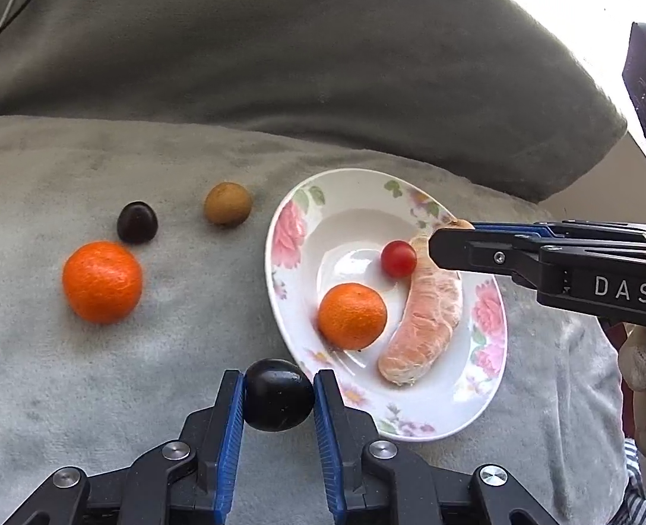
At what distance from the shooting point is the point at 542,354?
0.957 feet

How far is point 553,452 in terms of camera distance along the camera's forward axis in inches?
9.25

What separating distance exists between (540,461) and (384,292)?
7.82 inches

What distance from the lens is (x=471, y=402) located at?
19.7cm

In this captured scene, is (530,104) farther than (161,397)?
Yes

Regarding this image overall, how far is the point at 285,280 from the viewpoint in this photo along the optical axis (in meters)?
0.185

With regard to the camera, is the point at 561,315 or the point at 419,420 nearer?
the point at 419,420

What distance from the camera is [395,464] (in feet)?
0.235

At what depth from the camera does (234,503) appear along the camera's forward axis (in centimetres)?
14.1

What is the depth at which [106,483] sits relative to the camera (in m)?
0.058

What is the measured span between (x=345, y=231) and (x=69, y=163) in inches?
7.46

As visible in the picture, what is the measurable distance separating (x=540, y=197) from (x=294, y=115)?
1.174ft

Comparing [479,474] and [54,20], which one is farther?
[54,20]

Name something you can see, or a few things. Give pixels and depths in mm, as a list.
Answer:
- dark plum (278, 394): 108 mm
- floral plate (287, 272): 190 mm

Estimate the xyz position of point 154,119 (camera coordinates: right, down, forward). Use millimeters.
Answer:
(-132, -118, 255)

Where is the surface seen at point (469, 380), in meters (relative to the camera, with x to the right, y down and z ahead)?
(0.096, 0.073, 0.212)

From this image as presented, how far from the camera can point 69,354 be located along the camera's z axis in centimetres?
14.2

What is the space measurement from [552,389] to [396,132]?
27.9cm
